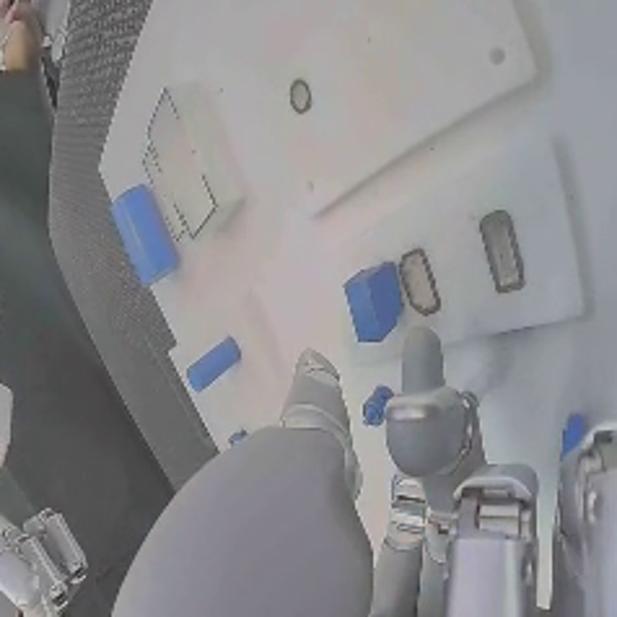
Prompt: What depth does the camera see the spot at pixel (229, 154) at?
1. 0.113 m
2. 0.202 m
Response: 2

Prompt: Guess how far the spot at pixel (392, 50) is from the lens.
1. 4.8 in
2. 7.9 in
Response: 1

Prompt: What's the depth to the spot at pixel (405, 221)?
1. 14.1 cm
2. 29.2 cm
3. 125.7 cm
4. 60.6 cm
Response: 1

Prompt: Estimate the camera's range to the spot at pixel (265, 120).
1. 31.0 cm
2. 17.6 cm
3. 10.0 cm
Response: 2

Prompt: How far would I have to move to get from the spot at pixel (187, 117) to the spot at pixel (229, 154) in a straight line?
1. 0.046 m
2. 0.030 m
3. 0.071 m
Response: 2

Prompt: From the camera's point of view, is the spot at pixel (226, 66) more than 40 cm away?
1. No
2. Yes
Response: 1

